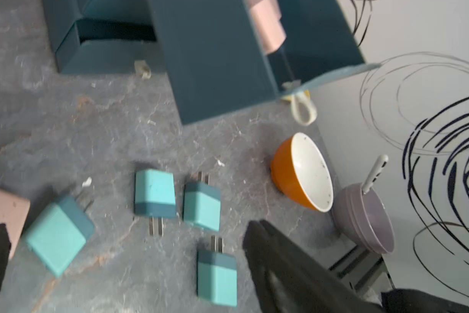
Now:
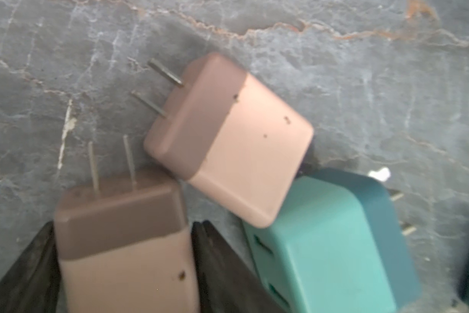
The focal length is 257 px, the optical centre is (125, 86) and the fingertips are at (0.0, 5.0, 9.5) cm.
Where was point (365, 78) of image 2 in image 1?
[68, 142]
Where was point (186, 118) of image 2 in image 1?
out of view
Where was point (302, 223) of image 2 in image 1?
[36, 230]
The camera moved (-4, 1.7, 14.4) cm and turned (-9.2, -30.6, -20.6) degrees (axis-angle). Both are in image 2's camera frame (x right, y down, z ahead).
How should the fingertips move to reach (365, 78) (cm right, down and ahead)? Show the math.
Same point in image 1: (68, 142)
Lens distortion: small
With the camera's turn undone = (68, 142) rotated by (9.2, 30.6, 20.6) degrees = (197, 102)
Parallax in x = 197 - 365 = -168 px
Pixels from centre = 197 - 125 = 72 px
Depth = (focal length * move right - pixels from centre * move ahead) / parallax = (257 * (-4) - 72 * 14.4) / (-168) = (-1028 - 1036.8) / (-168) = -2064.8 / (-168) = 12.3 cm
Right of the camera = (x - centre x) * depth / focal length = (365 - 125) * 12.3 / 257 = 11.5 cm
Down from the camera = (y - centre y) * depth / focal length = (78 - 86) * 12.3 / 257 = -0.4 cm
From the fingertips = (right, down, depth) - fingertips = (11.5, -0.4, 12.3) - (0.0, 5.0, 9.5) = (11.5, -5.4, 2.8) cm
Between the fingers? no
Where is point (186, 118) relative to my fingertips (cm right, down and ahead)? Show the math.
Same point in image 1: out of view, so can't triangulate
Estimated depth ≈ 8.4 cm
Right of the camera = (x - centre x) * depth / focal length = (186 - 125) * 8.4 / 257 = 2.0 cm
Down from the camera = (y - centre y) * depth / focal length = (118 - 86) * 8.4 / 257 = 1.0 cm
From the fingertips = (right, down, depth) - fingertips = (2.0, 1.0, 8.4) - (0.0, 5.0, 9.5) = (2.0, -4.0, -1.1) cm
Between the fingers? no
